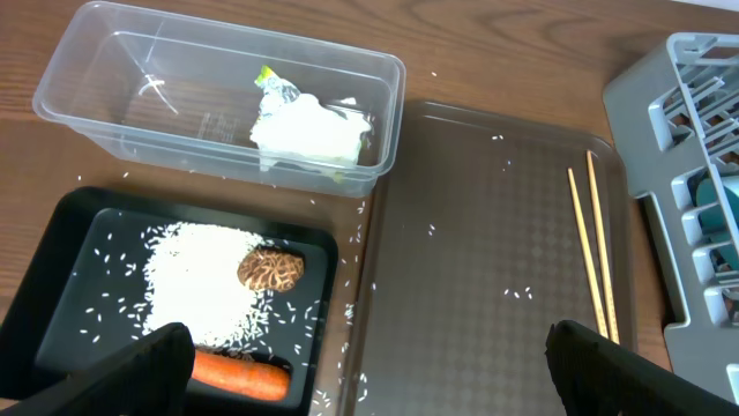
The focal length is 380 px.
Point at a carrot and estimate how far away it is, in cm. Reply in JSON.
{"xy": [258, 380], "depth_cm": 33.1}
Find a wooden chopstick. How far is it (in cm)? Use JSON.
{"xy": [591, 171], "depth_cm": 46.0}
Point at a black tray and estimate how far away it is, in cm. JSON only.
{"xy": [47, 351], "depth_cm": 34.2}
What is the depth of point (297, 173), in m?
0.372
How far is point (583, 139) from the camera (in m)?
0.474
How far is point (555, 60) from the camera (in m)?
0.518
